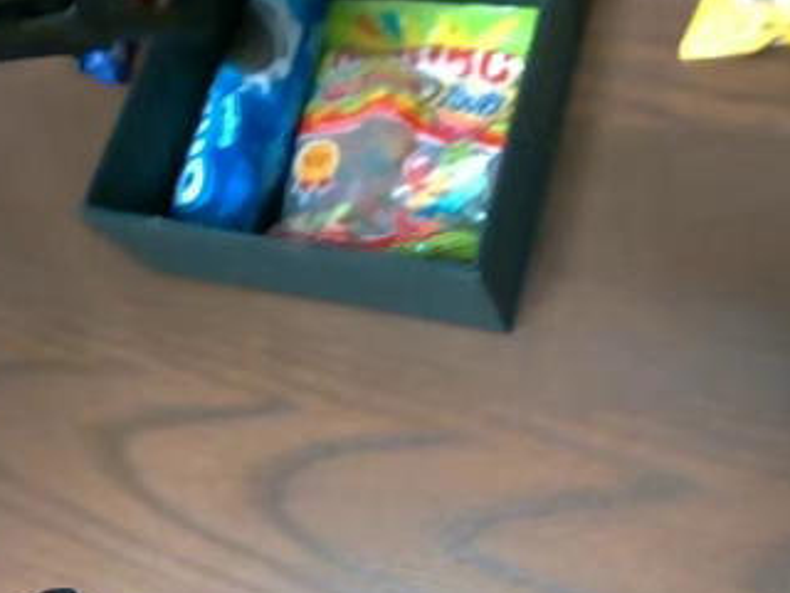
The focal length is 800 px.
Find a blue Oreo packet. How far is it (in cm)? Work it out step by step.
Location: (240, 151)
Edges: (216, 81), (303, 110)
Span in pixels = sqrt((303 - 216)^2 + (110 - 81)^2) = 92 px
True span ≈ 4.7 cm
Depth = focal length * true span / span in pixels = 800 * 4.7 / 92 = 40.9 cm
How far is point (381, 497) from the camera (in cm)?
38.5
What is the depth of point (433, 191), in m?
0.411
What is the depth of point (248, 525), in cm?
39.4
